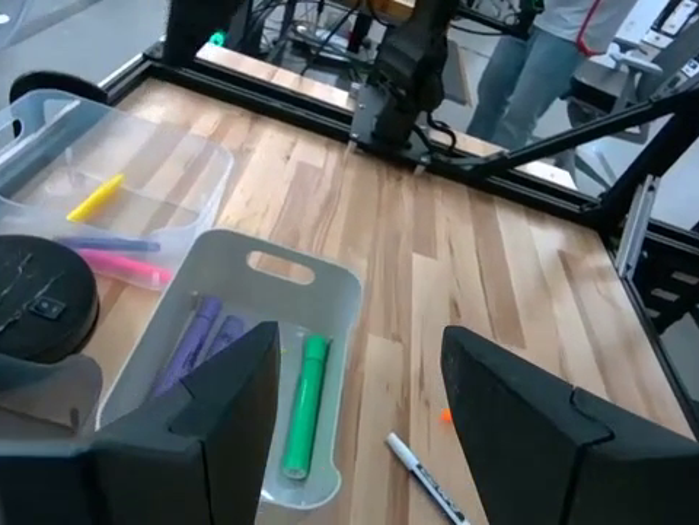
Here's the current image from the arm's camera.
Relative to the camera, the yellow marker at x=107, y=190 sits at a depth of 48 cm.
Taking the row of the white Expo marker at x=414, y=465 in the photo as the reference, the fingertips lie above it.
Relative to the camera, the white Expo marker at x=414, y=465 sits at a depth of 36 cm.
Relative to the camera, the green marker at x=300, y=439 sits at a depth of 34 cm.
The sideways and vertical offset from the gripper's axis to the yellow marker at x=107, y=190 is 23 cm to the left and 3 cm down.
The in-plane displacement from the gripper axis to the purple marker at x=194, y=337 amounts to 12 cm to the left and 12 cm down.
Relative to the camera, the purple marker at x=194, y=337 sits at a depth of 37 cm.
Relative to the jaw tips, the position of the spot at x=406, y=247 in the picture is higher.
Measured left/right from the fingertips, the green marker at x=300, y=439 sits 3 cm to the left.
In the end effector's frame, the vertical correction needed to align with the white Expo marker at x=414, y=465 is 21 cm down.
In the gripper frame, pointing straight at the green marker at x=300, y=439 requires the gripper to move down.
